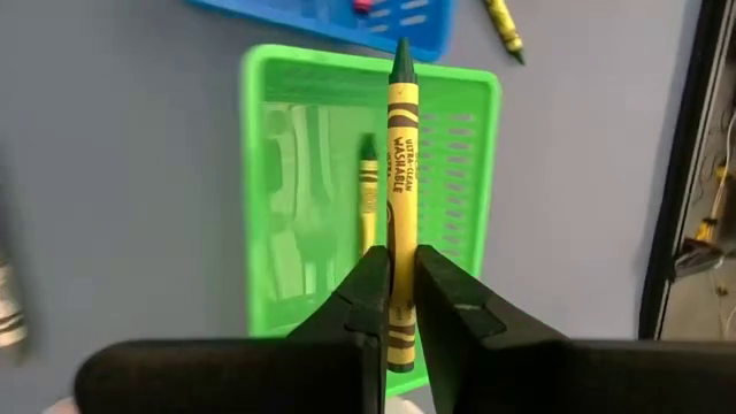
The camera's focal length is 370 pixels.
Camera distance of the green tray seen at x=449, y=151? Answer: 198 mm
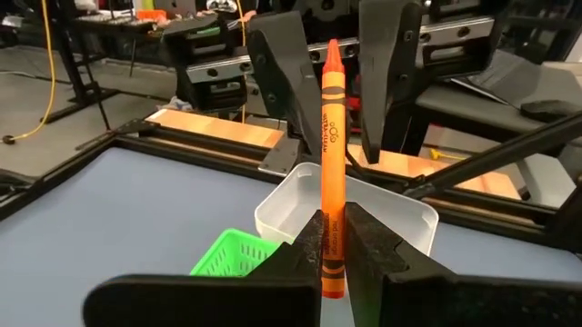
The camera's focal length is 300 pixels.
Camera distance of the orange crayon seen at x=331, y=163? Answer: 102 mm
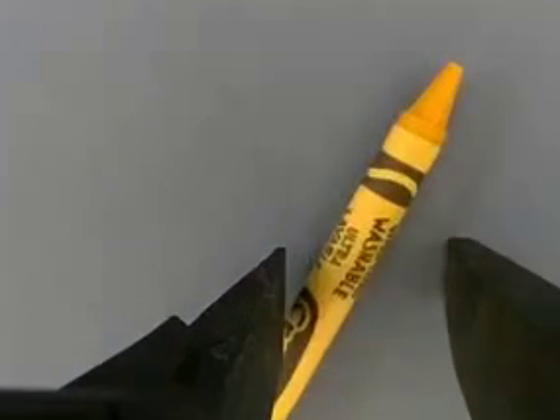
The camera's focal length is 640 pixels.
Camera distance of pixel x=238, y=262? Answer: 111 mm
